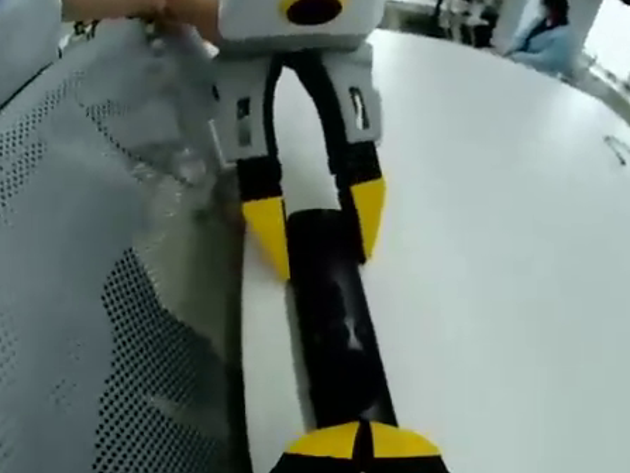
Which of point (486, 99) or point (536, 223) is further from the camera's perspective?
point (486, 99)

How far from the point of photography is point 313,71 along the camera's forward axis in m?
0.153

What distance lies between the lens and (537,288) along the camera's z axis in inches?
6.54

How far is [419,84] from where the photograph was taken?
14.34 inches

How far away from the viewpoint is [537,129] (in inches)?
12.71

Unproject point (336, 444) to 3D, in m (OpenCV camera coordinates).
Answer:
(0.005, 0.067, 0.080)

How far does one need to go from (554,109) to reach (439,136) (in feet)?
1.245

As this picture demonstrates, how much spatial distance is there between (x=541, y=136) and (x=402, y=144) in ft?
0.792

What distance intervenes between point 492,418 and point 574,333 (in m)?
0.097

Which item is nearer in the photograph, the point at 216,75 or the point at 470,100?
the point at 216,75

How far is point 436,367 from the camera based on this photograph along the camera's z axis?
138 mm

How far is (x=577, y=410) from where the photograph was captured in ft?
0.357

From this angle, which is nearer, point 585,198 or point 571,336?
point 571,336

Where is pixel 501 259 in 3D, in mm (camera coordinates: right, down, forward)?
(131, 13, 182)

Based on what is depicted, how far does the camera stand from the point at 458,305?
161 millimetres

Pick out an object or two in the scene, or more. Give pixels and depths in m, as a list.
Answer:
- table (556, 283): 0.168 m
- remote control (334, 325): 0.139 m

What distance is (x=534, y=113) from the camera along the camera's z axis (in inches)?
14.23

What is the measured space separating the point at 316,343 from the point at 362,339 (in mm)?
23
